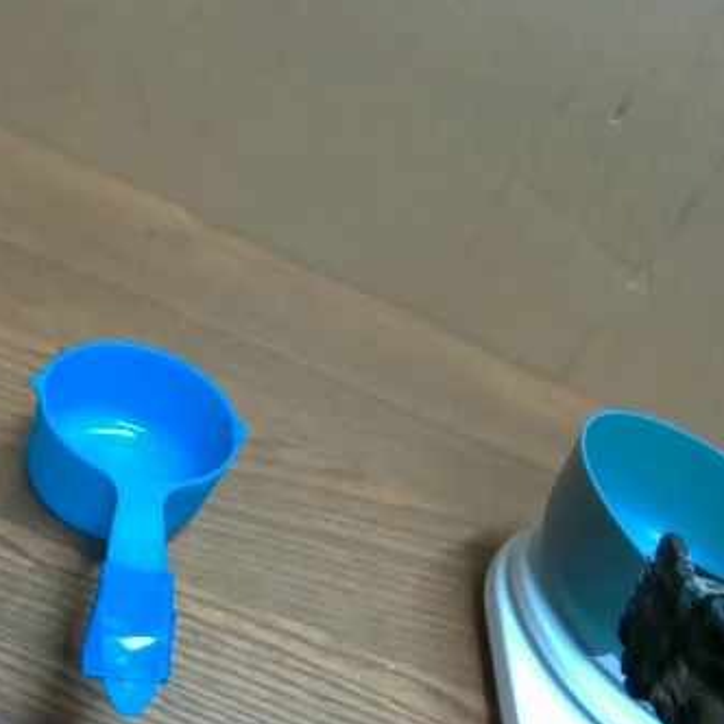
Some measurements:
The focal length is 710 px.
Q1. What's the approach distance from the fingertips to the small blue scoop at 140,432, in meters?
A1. Around 0.220 m to go.

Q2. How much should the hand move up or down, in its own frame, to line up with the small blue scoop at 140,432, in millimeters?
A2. It's 121 mm down.

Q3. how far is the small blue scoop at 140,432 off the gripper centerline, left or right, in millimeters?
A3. I'd say 83 mm left.

